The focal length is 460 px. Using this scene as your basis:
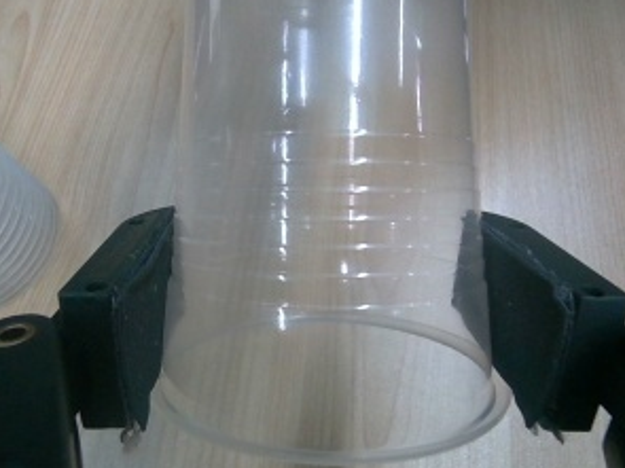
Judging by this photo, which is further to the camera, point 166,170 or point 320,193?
point 166,170

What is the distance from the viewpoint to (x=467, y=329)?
75 mm

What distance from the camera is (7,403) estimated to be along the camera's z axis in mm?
55

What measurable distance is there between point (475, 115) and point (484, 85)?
0.019 m

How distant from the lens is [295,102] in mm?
67

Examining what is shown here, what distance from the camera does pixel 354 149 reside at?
6.8 cm

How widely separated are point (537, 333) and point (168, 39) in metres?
0.247

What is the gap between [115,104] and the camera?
0.762 ft

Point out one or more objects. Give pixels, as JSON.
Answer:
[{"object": "clear cup", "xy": [327, 259]}]

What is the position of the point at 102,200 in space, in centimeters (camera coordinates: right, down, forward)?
(-9.9, -1.6, 20.9)

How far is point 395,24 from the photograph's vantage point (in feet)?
0.223

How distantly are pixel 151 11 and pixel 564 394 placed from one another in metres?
0.278

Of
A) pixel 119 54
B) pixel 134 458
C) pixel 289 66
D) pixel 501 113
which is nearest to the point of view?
pixel 289 66

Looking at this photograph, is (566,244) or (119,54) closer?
(566,244)

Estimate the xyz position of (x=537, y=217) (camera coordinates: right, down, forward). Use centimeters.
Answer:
(9.6, -0.7, 20.4)

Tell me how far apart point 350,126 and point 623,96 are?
221mm

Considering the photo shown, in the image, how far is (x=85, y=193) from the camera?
0.211 metres

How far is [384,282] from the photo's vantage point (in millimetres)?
71
